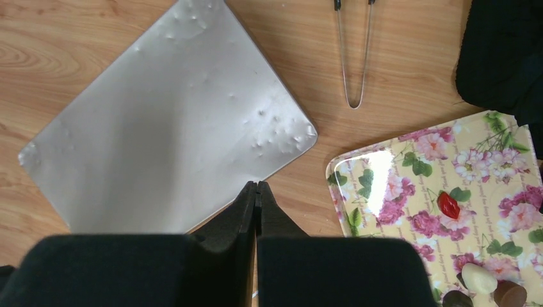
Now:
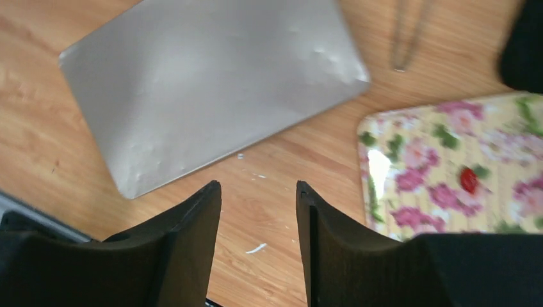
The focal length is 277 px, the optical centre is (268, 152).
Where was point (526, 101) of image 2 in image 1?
[495, 115]
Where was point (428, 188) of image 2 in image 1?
[409, 218]
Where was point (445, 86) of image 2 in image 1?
[408, 112]
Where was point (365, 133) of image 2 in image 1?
[335, 173]
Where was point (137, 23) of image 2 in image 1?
[88, 114]
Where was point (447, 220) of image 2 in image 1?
[435, 246]
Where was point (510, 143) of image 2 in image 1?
[485, 160]
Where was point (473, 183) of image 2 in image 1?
[455, 207]
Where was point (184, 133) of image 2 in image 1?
[152, 211]
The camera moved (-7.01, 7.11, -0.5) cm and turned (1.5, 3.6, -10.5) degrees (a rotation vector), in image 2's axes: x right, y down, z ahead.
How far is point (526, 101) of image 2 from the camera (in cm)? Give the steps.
In image 1: (495, 115)
Lens distortion: small
With the camera's turn undone = (495, 115) rotated by (-1.5, -3.6, 10.5) degrees = (469, 162)
Disparity in y = 162 - 101 = 61 px
Pixels from centre = 162 - 152 = 10 px
Depth = (focal length × move down - pixels from centre × move ahead) / disparity = (277 × 7.11 - 10 × (-0.5)) / 61 = (1969.47 - (-5)) / 61 = 1974.47 / 61 = 32.4 cm
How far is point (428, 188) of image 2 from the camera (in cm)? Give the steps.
In image 1: (409, 218)
Lens distortion: small
With the camera's turn undone = (409, 218) rotated by (-1.5, -3.6, 10.5) degrees = (374, 246)
Disparity in y = 246 - 188 = 58 px
Pixels from centre = 246 - 152 = 94 px
Depth = (focal length × move down - pixels from centre × move ahead) / disparity = (277 × 7.11 - 94 × (-0.5)) / 58 = (1969.47 - (-47)) / 58 = 2016.47 / 58 = 34.8 cm
